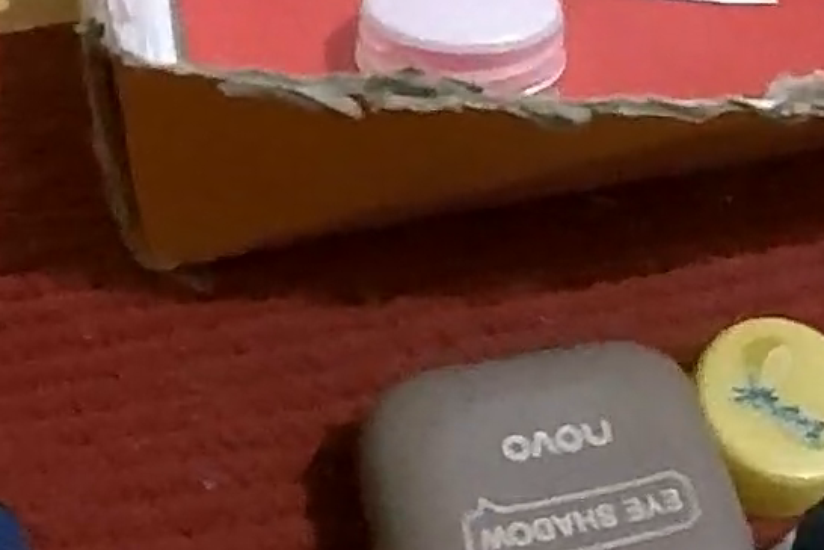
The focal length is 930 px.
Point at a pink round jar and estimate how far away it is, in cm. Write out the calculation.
Location: (461, 30)
Endpoints: (357, 9), (565, 37)
Size in the image = √((565 − 357)² + (37 − 9)²) = 210 px
Real size ≈ 3.8 cm
Depth = focal length × real size / size in the image = 930 × 3.8 / 210 = 16.8 cm
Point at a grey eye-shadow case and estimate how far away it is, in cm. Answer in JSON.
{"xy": [559, 529], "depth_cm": 10.8}
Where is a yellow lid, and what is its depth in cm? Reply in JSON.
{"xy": [785, 408], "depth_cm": 12.6}
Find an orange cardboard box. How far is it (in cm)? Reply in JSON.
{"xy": [559, 159], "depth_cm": 13.1}
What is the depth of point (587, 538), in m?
0.107
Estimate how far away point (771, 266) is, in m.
0.158
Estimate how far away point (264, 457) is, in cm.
13.1
